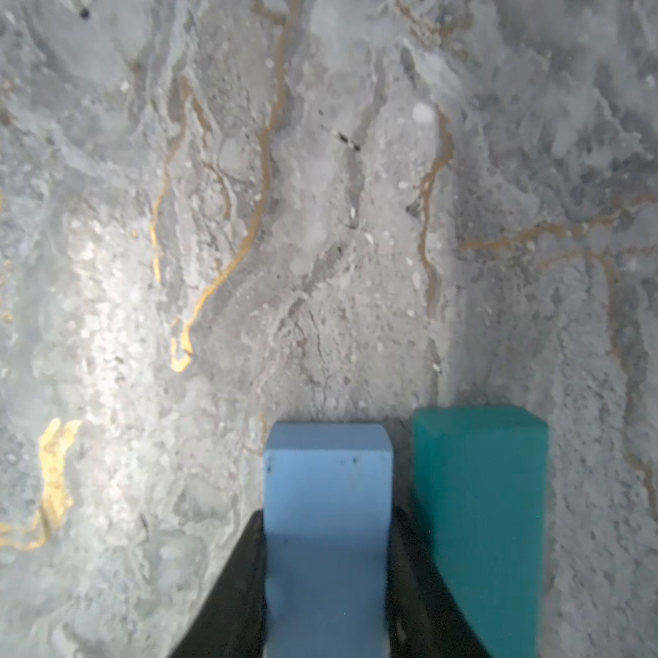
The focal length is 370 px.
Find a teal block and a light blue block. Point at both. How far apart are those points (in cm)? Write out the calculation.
Teal block: pixel (480, 462), depth: about 8.2 cm
Light blue block: pixel (330, 464), depth: about 7.7 cm
Offset across the image: about 3.4 cm
Depth offset = 8.2 - 7.7 = 0.5 cm
Total distance = sqrt(offset across the image^2 + depth offset^2) = sqrt(3.4^2 + 0.5^2) = 3.4 cm
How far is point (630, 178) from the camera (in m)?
0.092
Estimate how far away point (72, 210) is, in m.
0.080
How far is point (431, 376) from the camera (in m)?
0.093
